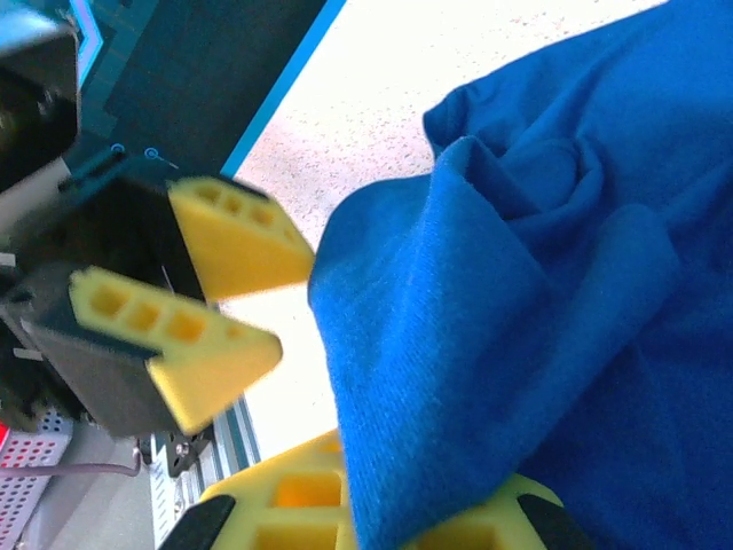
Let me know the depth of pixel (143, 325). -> 0.132 metres.
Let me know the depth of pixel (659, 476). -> 0.146 metres.
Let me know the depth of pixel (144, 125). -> 0.627 metres.
